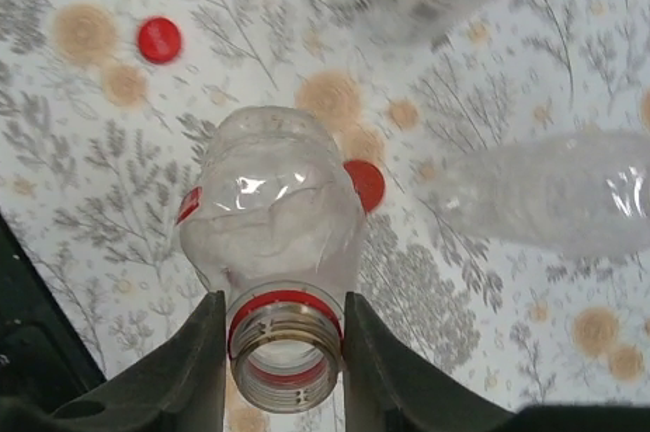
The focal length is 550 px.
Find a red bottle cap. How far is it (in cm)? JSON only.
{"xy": [160, 35], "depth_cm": 36.8}
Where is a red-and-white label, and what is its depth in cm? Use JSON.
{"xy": [191, 201], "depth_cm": 18.0}
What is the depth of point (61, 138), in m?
0.37
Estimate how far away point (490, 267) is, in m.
0.42
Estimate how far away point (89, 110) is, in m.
0.37
